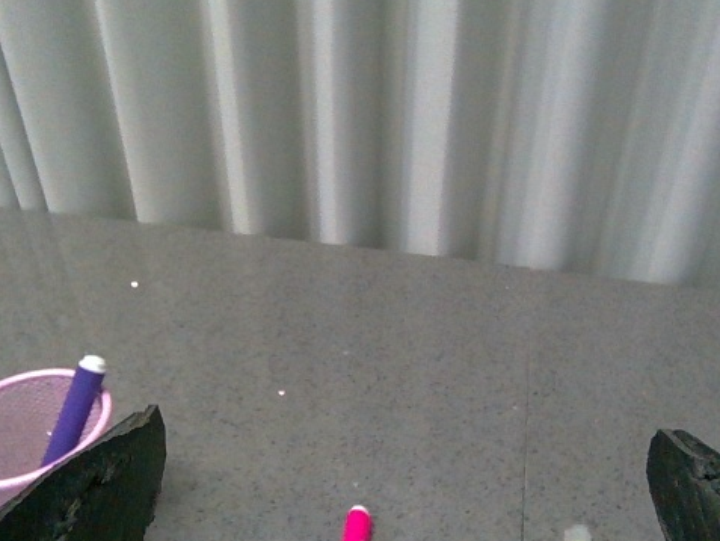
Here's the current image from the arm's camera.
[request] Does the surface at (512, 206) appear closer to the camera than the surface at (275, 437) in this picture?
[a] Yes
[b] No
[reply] [b] No
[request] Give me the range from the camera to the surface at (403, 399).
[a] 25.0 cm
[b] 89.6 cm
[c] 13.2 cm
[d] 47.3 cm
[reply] [d] 47.3 cm
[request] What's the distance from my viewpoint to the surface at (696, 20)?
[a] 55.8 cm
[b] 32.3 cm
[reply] [a] 55.8 cm
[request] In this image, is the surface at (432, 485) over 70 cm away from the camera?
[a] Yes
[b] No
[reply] [b] No
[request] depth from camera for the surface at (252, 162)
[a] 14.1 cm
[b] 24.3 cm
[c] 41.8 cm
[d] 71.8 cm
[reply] [d] 71.8 cm
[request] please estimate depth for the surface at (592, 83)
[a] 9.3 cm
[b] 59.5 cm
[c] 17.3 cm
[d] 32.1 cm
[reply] [b] 59.5 cm
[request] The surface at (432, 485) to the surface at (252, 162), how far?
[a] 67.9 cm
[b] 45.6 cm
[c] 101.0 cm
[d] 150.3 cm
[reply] [b] 45.6 cm
